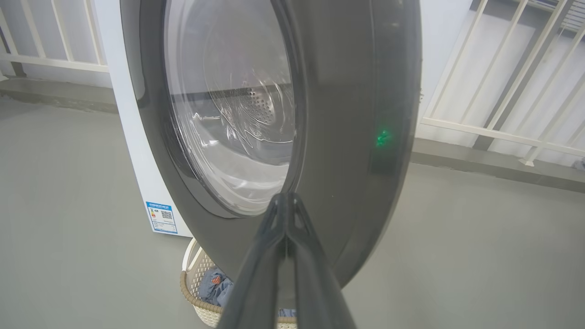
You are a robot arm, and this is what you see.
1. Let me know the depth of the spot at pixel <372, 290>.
roughly 58.1 cm
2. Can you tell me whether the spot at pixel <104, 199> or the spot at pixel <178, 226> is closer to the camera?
the spot at pixel <178, 226>
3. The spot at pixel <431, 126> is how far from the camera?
roughly 141.4 cm
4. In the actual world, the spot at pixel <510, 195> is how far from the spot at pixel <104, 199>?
roughly 176.9 cm
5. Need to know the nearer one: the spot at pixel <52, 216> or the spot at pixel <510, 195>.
the spot at pixel <52, 216>
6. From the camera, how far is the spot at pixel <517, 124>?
roughly 127.4 cm
